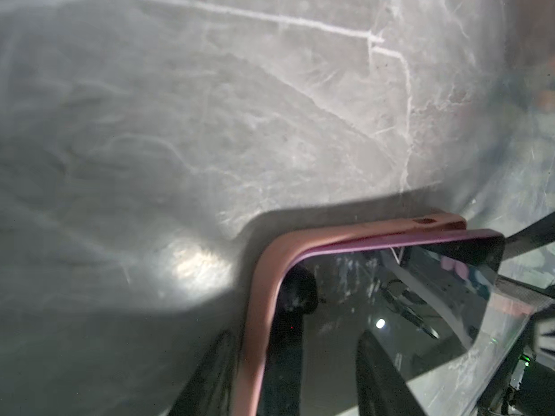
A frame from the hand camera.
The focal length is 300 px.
(1) Would turning the camera to the right make the phone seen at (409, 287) drift toward the edge of the frame?
A. no
B. yes
Solution: A
(2) Turning the picture 90 degrees clockwise into portrait, which half would hold the phone, the top or bottom?
A. top
B. bottom
Solution: B
